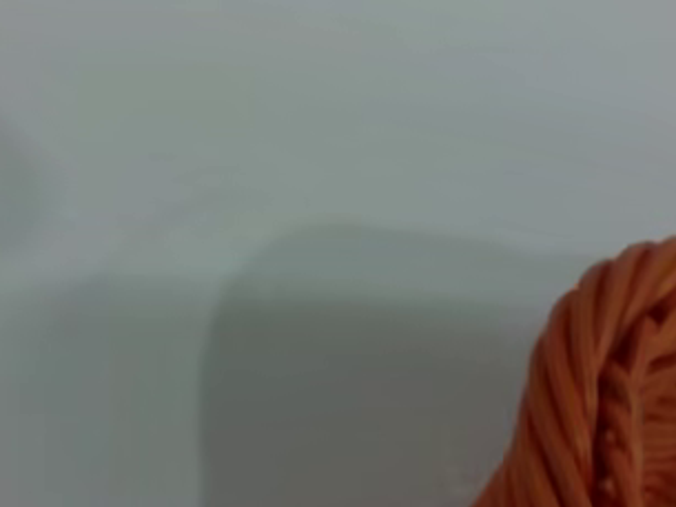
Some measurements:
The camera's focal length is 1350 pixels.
Depth of pixel column 154, row 388 from the viewer? (Unit: cm)
Answer:
27.1 cm
Along the viewing direction, how far away is pixel column 169, row 69? (Unit: cm)
Answer:
30.2 cm
What distance is there between pixel column 154, row 388 and pixel column 169, row 69? (Unit: cm)
Answer:
7.5 cm
